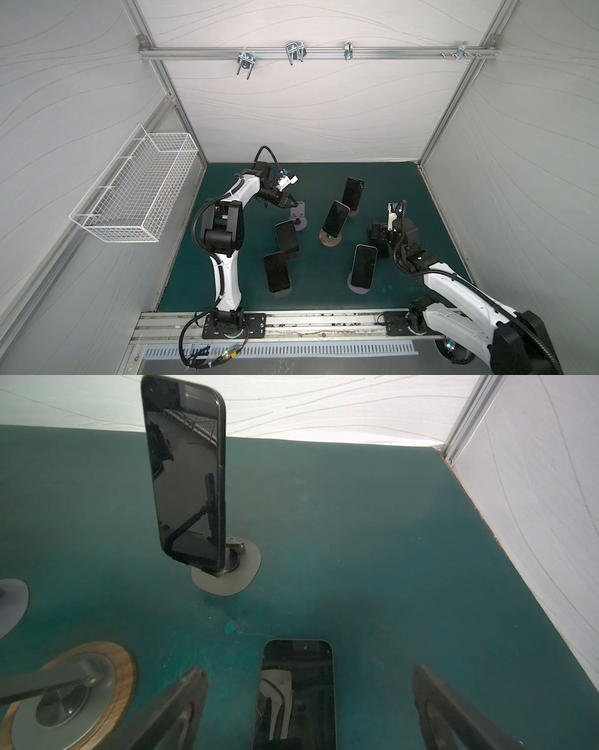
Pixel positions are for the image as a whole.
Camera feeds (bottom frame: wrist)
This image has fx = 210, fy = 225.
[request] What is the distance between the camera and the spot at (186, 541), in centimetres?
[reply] That's 20.8 cm.
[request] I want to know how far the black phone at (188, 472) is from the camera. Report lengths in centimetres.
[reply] About 17.7 cm.
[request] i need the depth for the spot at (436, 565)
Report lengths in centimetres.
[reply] 29.6 cm.
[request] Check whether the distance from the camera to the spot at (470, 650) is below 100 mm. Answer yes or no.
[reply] no
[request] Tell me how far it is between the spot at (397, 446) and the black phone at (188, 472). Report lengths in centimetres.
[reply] It's about 43.8 cm.
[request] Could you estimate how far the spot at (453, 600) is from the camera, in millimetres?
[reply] Close to 267 mm.
